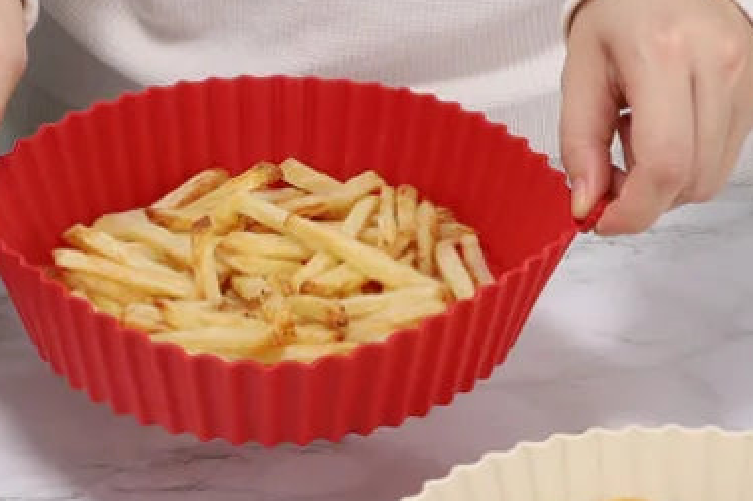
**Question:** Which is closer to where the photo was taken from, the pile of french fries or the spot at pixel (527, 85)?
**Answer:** The pile of french fries.

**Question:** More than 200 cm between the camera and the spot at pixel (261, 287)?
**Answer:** Nope.

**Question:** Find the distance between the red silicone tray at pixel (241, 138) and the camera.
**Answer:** 112.3 cm.

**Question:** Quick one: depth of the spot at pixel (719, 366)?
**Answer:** 112.5 cm.

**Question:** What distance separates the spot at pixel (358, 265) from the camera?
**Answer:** 103.3 cm.

